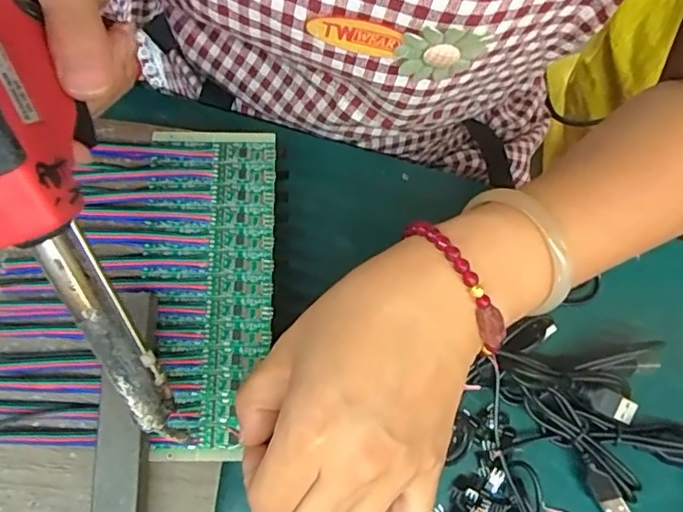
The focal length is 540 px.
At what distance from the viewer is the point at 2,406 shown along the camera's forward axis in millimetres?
245

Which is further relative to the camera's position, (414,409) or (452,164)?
(452,164)

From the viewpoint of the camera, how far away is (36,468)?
24.3 centimetres

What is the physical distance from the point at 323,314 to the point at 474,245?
66 millimetres

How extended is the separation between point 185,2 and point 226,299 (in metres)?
0.144

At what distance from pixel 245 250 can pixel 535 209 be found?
5.48 inches

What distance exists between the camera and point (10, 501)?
23.8 cm

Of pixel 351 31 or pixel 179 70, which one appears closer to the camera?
pixel 351 31

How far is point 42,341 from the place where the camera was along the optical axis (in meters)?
0.254

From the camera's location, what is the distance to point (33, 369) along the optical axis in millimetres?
248

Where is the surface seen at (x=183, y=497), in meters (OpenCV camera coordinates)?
(-0.072, 0.111, 0.246)

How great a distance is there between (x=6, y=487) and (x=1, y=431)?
0.026 m

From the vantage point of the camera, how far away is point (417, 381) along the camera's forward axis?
0.666ft

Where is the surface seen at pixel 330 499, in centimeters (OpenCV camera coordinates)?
(-0.4, 8.9, 19.7)

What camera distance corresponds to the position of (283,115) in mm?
325

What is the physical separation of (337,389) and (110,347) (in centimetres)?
8.4

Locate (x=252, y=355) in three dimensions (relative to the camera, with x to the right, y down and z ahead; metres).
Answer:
(-0.043, 0.049, 0.262)

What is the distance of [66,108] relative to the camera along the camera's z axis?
198 millimetres

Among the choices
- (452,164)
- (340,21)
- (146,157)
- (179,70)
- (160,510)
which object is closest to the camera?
(340,21)

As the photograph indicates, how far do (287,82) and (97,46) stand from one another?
13.0cm

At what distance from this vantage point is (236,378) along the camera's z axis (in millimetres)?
259

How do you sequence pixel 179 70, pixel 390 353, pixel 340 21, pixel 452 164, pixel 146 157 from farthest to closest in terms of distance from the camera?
pixel 452 164 → pixel 179 70 → pixel 146 157 → pixel 340 21 → pixel 390 353

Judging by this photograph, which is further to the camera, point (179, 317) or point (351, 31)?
point (179, 317)
